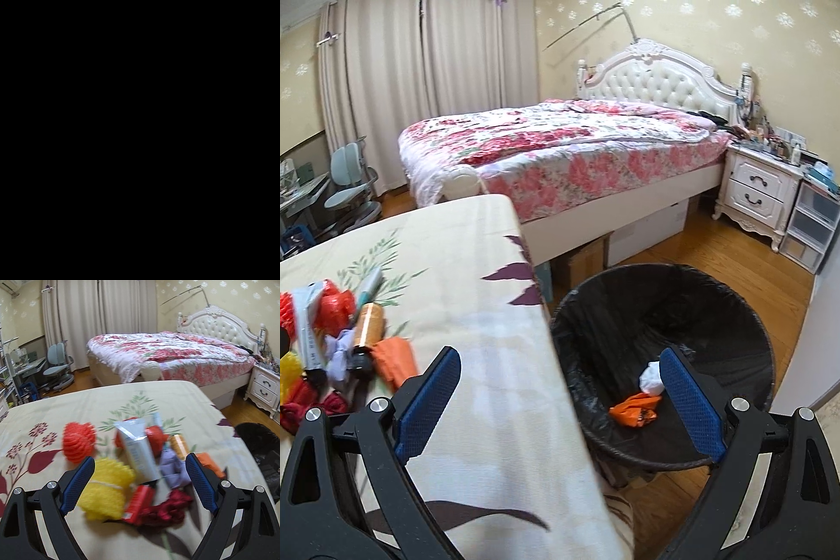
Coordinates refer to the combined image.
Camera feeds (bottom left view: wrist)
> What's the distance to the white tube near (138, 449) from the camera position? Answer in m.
About 0.159 m.
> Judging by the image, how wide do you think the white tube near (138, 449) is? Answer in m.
0.031 m
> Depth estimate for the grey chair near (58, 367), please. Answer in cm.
Approximately 189.1 cm.
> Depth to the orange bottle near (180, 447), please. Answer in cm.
Somewhere near 19.0 cm.
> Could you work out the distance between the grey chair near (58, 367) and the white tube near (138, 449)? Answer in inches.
The distance is about 94.3 in.
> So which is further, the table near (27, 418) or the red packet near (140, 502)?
The table sits farther back.
